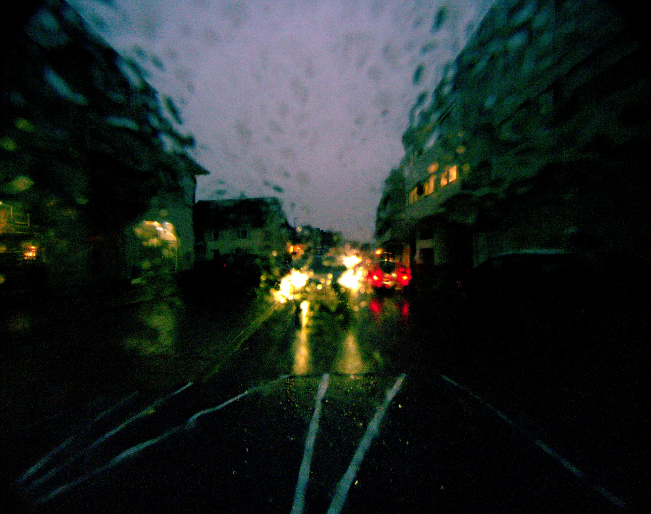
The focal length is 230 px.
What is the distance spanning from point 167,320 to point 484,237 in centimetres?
1294

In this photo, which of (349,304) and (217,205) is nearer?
(349,304)

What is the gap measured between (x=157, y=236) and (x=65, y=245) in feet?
15.3

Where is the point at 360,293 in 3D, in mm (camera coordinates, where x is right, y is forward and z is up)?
(1488, 10141, -1521)

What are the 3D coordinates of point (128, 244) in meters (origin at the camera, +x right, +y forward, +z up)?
(-8.54, 9.84, 0.63)

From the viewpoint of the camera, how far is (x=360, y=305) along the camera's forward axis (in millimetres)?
7906

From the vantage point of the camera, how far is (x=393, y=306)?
8.31 m

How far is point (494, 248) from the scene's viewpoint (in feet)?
33.3

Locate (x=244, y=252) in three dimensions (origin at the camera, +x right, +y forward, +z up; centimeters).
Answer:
(-1210, 3371, 100)

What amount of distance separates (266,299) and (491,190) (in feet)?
32.6

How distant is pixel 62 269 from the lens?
7.34 m

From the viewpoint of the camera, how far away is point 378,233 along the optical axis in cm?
5140

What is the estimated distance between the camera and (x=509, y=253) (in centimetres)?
937

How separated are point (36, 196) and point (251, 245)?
22.5 m

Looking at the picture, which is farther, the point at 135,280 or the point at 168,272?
the point at 168,272

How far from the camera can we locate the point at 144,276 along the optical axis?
11408mm

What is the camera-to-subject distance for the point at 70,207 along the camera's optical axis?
7480 mm

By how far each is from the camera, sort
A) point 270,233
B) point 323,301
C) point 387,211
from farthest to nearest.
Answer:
point 270,233 → point 387,211 → point 323,301

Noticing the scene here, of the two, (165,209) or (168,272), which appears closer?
(165,209)

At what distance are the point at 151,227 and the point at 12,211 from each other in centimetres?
423

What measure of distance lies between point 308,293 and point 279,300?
332cm

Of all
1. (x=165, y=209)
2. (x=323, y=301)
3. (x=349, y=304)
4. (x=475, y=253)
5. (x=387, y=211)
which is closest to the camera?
(x=323, y=301)

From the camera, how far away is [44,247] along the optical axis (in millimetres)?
6996
